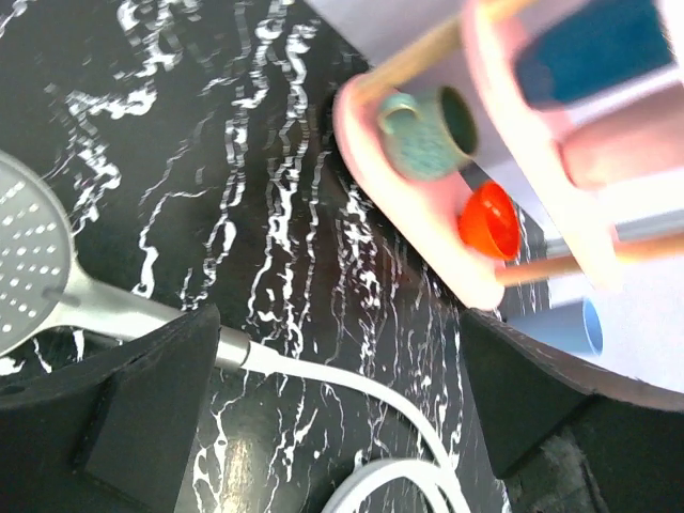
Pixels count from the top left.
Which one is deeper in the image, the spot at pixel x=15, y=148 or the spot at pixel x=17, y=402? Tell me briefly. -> The spot at pixel x=15, y=148 sits farther back.
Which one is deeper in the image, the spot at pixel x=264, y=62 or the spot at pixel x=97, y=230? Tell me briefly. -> The spot at pixel x=264, y=62 sits farther back.
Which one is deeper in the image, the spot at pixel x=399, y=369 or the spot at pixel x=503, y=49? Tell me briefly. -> The spot at pixel x=399, y=369 sits farther back.
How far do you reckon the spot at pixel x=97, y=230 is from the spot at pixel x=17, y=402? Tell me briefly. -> Looks like 25.7 cm.
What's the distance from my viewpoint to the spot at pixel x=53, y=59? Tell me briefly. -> Maybe 28.8 cm.
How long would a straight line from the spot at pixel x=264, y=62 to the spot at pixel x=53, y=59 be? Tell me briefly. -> ~20.1 cm
